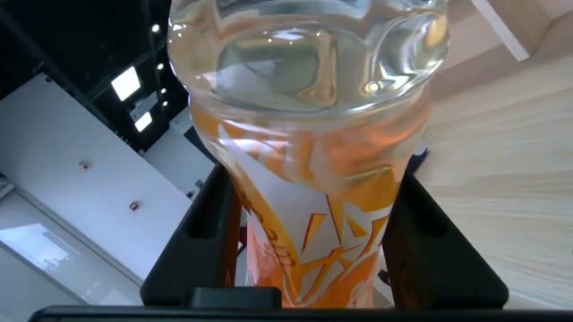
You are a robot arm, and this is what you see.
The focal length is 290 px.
[request] depth from camera for the surface at (x=540, y=155)
[reply] Somewhere near 33.4 cm.
[request] Please report the distance between the lens and the surface at (x=544, y=233).
[reply] 27.2 cm, roughly.
[request] Please compute the straight-line distance between the surface at (x=483, y=248) and the surface at (x=504, y=250).
[reply] They're about 2.1 cm apart.
[request] What is the distance between the surface at (x=558, y=293) and the surface at (x=538, y=246), measured point to point?
[reply] Somewhere around 4.7 cm.
[request] how far is the surface at (x=540, y=155) from the surface at (x=438, y=88) in real life
[reply] approx 40.1 cm
